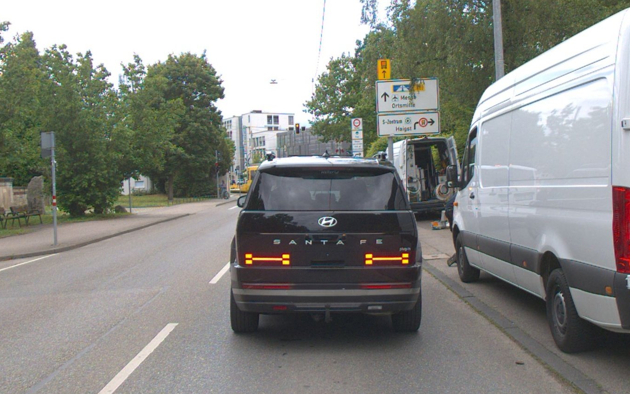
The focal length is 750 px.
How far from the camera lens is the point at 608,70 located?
546 cm

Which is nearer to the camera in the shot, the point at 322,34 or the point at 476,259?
the point at 476,259

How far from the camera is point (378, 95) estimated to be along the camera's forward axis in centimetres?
2410

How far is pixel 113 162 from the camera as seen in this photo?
3381 centimetres

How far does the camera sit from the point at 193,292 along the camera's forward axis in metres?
10.2

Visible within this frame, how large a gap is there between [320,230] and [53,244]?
15943 millimetres

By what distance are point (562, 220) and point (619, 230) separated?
108 centimetres

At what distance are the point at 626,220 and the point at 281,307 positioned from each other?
3.01 m

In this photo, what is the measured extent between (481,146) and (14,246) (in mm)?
15121

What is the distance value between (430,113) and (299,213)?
17754 mm

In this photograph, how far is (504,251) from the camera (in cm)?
828

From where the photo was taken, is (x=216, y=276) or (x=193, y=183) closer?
(x=216, y=276)

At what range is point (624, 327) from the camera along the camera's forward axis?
18.1ft

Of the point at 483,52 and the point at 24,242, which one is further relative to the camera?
the point at 24,242

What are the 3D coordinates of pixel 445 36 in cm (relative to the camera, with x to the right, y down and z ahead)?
(381, -447, 2171)

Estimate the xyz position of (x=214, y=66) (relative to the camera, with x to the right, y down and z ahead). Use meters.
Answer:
(-8.56, -10.53, 63.58)

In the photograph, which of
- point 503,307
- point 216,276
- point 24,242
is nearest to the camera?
point 503,307

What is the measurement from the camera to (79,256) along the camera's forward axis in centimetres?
1765

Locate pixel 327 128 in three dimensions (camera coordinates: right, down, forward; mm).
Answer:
(1154, -5724, 65692)

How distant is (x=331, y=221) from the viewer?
660cm

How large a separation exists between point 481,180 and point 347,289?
130 inches

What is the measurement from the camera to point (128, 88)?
36248 millimetres

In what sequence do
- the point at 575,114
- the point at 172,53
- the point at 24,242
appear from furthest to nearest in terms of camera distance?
the point at 172,53, the point at 24,242, the point at 575,114
